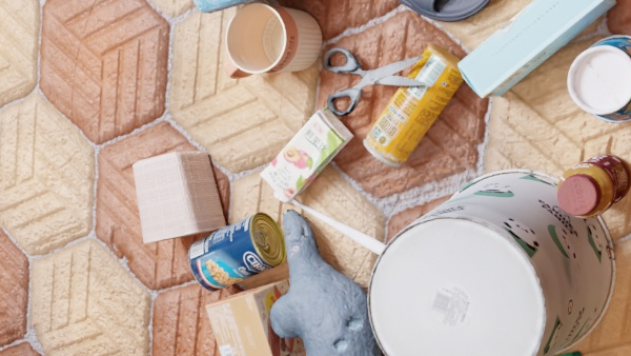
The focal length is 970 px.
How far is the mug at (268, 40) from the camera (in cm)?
119.7
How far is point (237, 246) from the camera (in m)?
1.241
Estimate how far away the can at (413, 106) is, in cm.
115.1
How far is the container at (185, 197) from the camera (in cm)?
130.0
